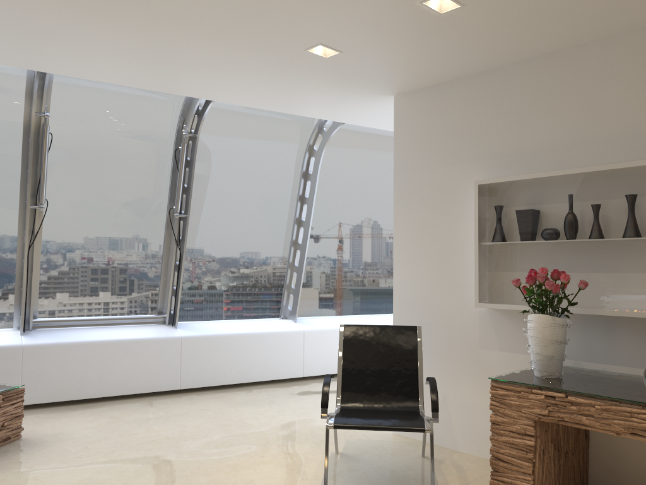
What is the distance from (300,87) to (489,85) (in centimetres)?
152

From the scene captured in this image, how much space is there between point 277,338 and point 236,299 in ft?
2.39

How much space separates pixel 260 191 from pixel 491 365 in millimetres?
3652

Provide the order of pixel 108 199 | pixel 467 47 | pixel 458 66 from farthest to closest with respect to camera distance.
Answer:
pixel 108 199
pixel 458 66
pixel 467 47

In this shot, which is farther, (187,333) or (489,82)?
(187,333)

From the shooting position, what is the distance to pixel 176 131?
6068 mm

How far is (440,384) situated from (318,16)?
286 cm

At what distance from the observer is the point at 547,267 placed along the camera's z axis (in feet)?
12.0

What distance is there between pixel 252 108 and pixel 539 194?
3.52m

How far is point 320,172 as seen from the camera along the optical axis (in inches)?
280

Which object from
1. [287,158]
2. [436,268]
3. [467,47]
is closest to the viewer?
[467,47]

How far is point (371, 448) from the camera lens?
4338 millimetres

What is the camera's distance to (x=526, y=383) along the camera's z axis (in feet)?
10.2

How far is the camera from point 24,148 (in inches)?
213

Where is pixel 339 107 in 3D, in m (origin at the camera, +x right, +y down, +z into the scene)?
(0.16, -1.27, 5.24)

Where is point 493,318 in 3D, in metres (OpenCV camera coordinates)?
(1.26, 0.56, 4.12)

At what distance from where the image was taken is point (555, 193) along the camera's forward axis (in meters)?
3.66

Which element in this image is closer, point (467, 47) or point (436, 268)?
point (467, 47)

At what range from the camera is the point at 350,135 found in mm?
7010

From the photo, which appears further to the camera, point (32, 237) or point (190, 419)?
point (32, 237)

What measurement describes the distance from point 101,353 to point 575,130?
4.81 meters

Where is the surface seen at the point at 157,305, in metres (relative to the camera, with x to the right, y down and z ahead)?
(-1.92, 0.74, 6.49)

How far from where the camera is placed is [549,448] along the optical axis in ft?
10.5
